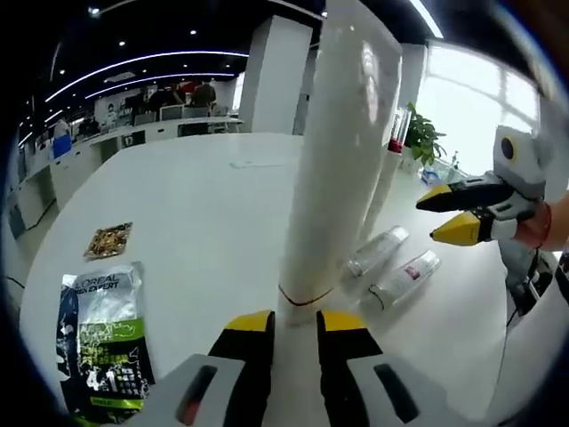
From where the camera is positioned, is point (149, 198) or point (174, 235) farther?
point (149, 198)

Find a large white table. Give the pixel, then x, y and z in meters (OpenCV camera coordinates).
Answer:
[204,222], at (-0.105, -0.002, 0.208)

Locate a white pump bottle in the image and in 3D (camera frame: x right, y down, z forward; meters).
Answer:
(340, 151), at (0.016, -0.025, 0.059)

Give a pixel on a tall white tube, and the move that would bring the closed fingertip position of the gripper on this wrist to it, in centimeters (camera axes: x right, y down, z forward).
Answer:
(336, 169), offset (1.8, -7.0, -6.1)

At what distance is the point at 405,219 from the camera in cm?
31.1

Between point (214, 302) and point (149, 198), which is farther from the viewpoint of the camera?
point (149, 198)

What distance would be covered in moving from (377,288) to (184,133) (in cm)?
267.0

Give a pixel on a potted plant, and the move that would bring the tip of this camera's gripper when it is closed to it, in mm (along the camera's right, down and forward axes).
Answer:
(422, 138), offset (670, -492, 594)

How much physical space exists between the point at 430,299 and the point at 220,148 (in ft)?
2.072

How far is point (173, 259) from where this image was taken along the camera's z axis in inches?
6.04

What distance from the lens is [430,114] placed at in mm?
1472

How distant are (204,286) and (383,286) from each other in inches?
5.88

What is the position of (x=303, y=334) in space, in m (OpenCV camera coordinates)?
(0.008, 0.080, 0.119)

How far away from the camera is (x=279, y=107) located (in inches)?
84.19

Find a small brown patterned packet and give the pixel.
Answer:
(109, 240)

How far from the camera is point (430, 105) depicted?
1.422 meters

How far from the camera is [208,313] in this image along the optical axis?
119 millimetres

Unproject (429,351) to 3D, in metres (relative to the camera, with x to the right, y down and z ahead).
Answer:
(0.121, 0.112, 0.102)

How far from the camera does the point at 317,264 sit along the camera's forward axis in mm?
89

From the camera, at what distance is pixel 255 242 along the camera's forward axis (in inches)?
7.69

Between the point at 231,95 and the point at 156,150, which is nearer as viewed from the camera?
the point at 156,150

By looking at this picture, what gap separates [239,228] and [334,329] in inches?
6.34
